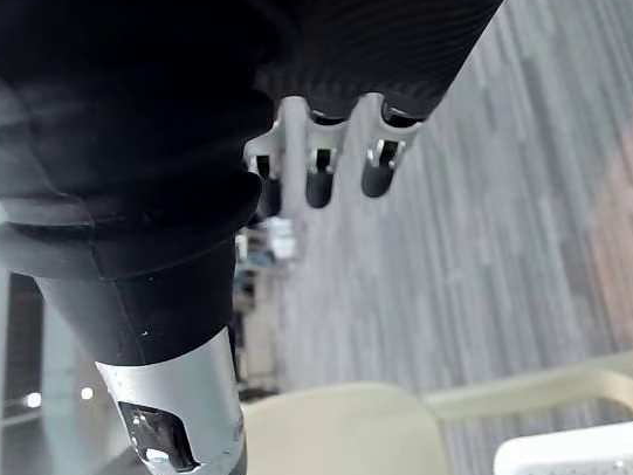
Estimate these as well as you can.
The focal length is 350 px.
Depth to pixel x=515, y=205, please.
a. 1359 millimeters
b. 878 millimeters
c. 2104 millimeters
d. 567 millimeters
b.
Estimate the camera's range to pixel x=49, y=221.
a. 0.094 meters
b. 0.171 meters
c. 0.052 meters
c.
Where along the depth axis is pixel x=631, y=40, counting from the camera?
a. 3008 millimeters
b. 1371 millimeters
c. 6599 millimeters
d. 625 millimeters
d.
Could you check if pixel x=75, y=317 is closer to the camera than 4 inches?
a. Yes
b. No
a.
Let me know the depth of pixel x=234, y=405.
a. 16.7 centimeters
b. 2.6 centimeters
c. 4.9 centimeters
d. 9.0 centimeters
d.
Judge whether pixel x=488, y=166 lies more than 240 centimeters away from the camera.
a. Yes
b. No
b.
